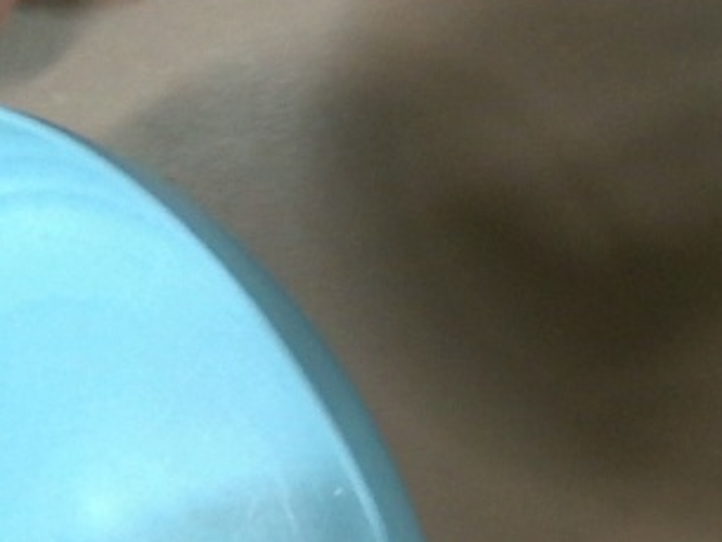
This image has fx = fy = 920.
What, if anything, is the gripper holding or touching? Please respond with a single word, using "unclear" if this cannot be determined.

Unclear

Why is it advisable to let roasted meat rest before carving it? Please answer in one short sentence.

Resting helps the meat retain its juices when it is carved.

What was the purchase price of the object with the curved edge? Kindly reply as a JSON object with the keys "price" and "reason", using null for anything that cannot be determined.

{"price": null, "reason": "The purchase price cannot be determined from the photo."}

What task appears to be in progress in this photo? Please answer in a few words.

Unclear from this view.

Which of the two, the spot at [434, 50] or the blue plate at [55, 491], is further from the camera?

the spot at [434, 50]

